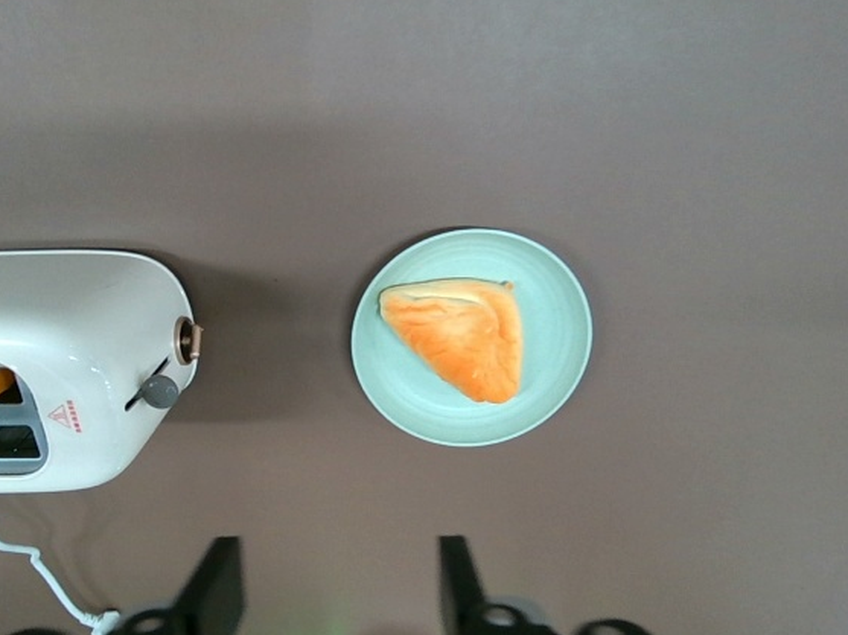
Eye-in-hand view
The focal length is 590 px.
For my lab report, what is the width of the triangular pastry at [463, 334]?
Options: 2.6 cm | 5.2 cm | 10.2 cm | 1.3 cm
10.2 cm
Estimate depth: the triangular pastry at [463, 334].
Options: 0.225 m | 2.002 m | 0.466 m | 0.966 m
0.466 m
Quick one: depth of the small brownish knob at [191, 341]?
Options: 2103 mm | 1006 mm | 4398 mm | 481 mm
481 mm
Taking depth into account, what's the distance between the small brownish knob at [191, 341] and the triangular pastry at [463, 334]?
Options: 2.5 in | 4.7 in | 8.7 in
8.7 in
